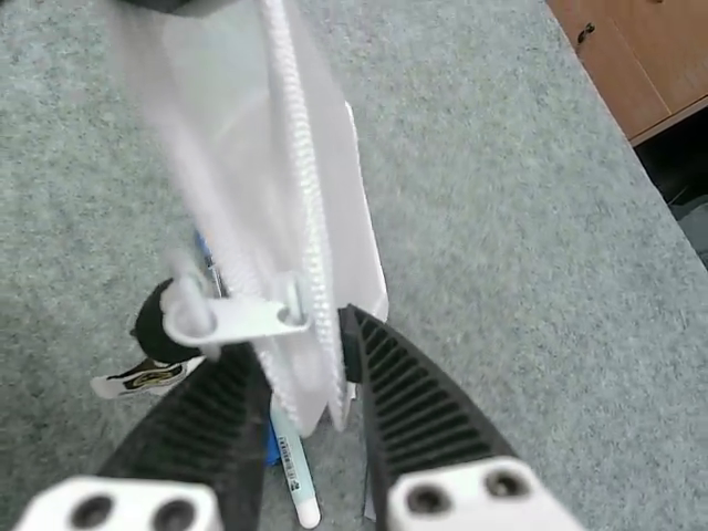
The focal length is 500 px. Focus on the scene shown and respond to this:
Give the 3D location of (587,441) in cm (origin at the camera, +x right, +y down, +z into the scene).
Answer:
(15.9, 12.1, 33.4)

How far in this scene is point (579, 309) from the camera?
363 millimetres

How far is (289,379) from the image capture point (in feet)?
0.37

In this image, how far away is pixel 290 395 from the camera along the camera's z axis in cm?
11.3

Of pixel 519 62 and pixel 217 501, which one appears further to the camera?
pixel 519 62

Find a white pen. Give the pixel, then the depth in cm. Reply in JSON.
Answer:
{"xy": [295, 491], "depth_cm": 25.8}

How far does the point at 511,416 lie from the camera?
0.32 metres

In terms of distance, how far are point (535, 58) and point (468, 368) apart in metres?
0.27

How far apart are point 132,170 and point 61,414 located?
12.8 centimetres

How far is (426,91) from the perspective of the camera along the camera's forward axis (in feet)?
1.20

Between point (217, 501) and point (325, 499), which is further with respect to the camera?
point (325, 499)

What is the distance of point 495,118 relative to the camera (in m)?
0.38

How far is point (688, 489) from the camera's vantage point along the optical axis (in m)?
0.35

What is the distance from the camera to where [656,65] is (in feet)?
3.17

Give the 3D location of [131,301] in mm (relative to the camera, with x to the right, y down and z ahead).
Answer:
(-111, 21, 258)

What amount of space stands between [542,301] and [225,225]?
29.5cm

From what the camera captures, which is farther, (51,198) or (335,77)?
(335,77)

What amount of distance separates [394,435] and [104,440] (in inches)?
7.86
